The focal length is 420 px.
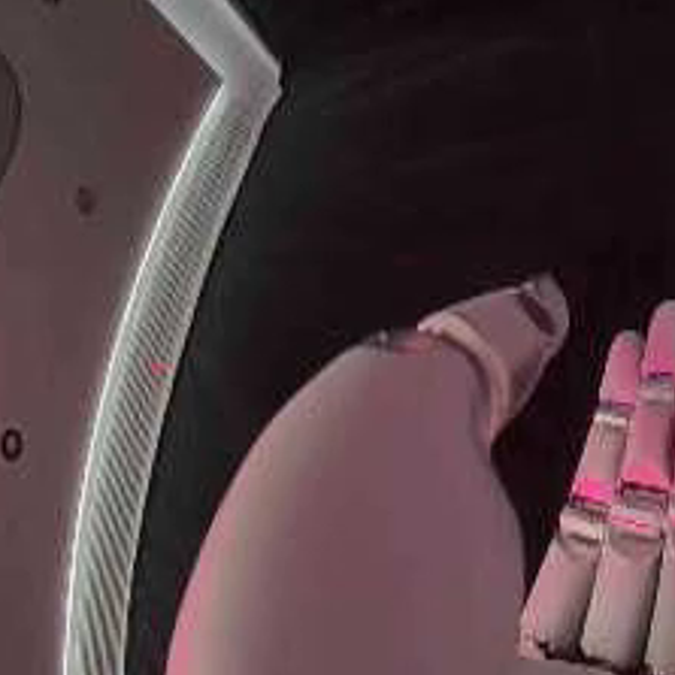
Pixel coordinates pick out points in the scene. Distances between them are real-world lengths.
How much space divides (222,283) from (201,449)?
1.405 ft

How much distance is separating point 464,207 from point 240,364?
0.68 m

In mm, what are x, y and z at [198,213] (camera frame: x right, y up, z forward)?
(-508, 353, 1478)

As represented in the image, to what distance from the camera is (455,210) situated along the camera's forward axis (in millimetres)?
697

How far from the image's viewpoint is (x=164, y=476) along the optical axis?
4.496 ft

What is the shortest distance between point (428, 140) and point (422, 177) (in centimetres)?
8.2

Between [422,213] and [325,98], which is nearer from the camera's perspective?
[422,213]

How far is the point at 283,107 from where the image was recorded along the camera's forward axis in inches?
58.86

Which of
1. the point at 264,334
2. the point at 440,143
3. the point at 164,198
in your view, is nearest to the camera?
the point at 440,143

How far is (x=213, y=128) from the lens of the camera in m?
1.47

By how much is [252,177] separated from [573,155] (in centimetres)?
115.0

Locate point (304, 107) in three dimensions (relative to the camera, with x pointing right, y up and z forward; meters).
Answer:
(-0.143, 0.610, 1.355)

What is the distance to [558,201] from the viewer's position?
55.4cm

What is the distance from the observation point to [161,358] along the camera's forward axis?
1.46m

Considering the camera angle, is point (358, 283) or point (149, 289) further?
point (149, 289)

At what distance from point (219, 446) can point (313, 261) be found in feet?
1.51

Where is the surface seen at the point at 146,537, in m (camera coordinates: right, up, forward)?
(-0.737, -0.537, 1.420)

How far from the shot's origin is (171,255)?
144.2cm

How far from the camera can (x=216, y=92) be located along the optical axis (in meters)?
1.46

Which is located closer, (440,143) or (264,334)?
(440,143)

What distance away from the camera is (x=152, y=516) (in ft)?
4.61

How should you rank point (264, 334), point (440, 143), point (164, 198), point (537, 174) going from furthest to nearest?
point (164, 198) → point (264, 334) → point (440, 143) → point (537, 174)

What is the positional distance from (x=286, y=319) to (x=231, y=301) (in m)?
0.33
